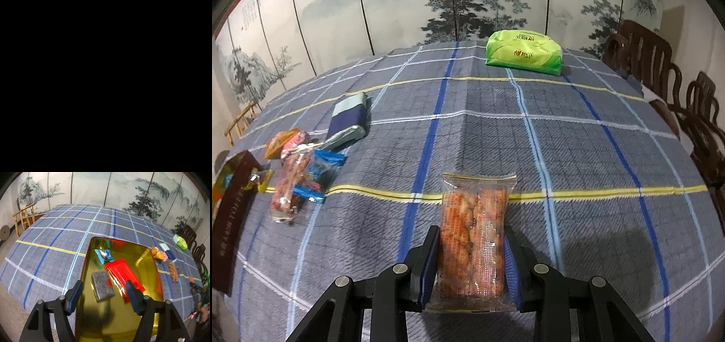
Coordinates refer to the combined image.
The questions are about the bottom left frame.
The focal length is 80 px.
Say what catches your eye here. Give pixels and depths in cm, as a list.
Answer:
- red packet [123, 274]: 19.3 cm
- gold tin [150, 256]: 20.8 cm
- grey seed bar packet [102, 285]: 15.4 cm
- blue packet [105, 255]: 20.5 cm

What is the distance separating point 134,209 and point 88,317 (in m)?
1.214

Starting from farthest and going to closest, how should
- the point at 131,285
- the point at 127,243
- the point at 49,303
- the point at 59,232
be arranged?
the point at 59,232, the point at 127,243, the point at 131,285, the point at 49,303

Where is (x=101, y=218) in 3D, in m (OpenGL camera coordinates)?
(-0.017, 0.219, -0.378)

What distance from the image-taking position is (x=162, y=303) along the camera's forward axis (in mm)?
64

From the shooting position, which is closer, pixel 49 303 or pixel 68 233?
pixel 49 303

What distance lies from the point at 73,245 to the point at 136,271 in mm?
209

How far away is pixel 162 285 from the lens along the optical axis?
0.206m

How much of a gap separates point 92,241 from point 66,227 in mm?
180

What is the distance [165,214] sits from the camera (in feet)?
2.744

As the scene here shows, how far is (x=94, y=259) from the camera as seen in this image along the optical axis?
0.721 feet

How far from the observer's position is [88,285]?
0.579ft

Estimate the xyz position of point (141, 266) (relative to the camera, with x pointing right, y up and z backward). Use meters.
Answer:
(0.115, -0.018, -0.234)

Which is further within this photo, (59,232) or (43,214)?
(43,214)

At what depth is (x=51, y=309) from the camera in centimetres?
5.8

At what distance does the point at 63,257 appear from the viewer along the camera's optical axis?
0.682 feet

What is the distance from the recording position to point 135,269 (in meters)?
0.223

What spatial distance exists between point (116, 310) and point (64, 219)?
430 millimetres
